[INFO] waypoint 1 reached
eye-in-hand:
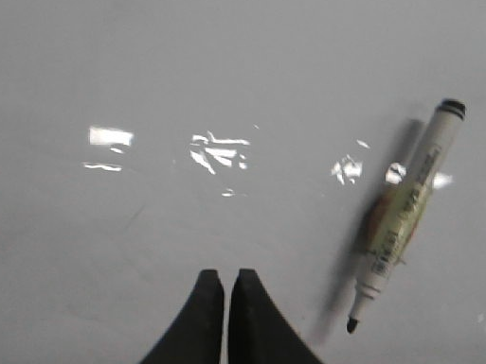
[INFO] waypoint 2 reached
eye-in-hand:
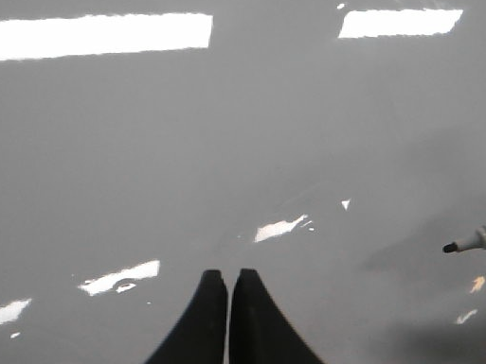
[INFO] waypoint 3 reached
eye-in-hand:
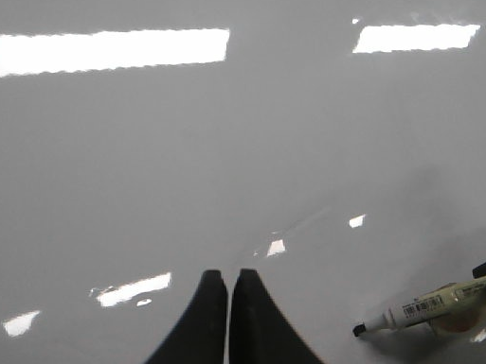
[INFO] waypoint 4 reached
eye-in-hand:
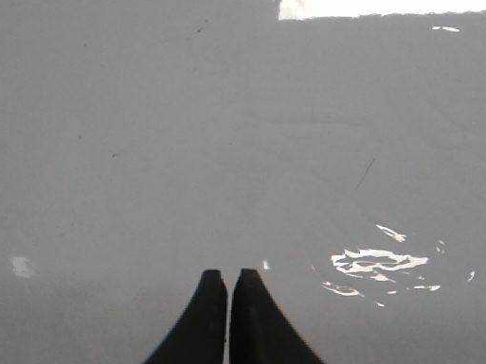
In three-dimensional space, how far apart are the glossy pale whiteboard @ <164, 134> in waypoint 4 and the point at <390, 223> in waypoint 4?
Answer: ~10.3 centimeters.
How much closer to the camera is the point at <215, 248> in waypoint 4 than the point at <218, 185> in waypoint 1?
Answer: 3.3 centimeters.
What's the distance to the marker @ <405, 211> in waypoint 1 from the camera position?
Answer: ~23.8 centimeters.
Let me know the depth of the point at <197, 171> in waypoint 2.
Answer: ~27.6 centimeters.
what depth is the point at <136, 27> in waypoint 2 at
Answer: ~28.5 centimeters.
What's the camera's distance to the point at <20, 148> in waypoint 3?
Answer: ~23.2 centimeters.
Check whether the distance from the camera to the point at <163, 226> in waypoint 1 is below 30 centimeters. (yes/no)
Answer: Yes.
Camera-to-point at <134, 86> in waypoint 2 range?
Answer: ~27.3 centimeters.
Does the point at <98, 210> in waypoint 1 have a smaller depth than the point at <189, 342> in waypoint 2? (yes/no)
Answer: No.
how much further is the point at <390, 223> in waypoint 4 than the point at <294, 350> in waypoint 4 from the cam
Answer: ~11.7 centimeters.
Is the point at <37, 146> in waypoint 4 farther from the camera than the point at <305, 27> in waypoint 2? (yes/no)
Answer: No.
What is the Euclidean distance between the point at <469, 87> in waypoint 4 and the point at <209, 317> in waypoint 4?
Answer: ~17.6 centimeters.
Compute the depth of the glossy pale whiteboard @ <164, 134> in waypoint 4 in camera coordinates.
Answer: ~20.4 centimeters.
